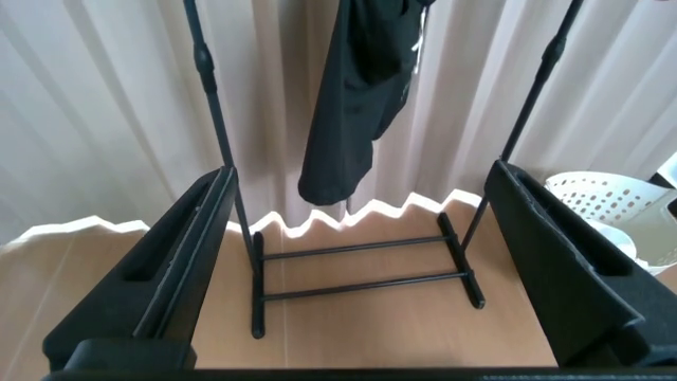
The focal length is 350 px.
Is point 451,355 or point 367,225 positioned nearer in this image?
point 451,355

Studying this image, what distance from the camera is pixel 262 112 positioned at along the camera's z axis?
103.3 cm

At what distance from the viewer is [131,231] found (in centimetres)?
138.4

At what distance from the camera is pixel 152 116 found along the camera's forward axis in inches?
39.08

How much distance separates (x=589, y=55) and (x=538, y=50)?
0.170m

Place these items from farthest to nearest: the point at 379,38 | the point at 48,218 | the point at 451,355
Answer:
the point at 48,218, the point at 451,355, the point at 379,38

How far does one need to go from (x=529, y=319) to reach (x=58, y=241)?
1782 millimetres

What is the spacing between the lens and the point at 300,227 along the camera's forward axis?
141.1cm

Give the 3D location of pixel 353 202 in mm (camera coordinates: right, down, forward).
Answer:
(67, 50, 1369)

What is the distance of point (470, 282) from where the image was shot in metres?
1.218

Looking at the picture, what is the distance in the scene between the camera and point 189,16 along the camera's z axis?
1.929 feet

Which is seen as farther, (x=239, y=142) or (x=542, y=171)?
(x=542, y=171)

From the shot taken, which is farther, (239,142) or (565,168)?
(565,168)

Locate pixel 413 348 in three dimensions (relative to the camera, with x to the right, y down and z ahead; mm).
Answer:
(240, 502, 1087)

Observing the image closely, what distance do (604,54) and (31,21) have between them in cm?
153.6

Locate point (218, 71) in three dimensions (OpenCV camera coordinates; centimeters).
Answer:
(-31.4, -31.5, 91.3)

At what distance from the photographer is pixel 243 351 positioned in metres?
1.073

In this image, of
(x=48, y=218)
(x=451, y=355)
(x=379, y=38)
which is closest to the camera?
(x=379, y=38)

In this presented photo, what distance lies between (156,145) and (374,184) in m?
0.786

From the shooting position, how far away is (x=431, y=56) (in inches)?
38.22

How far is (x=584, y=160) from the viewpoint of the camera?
1399 mm

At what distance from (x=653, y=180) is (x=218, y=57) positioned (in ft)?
6.189

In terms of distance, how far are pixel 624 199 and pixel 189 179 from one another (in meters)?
1.513
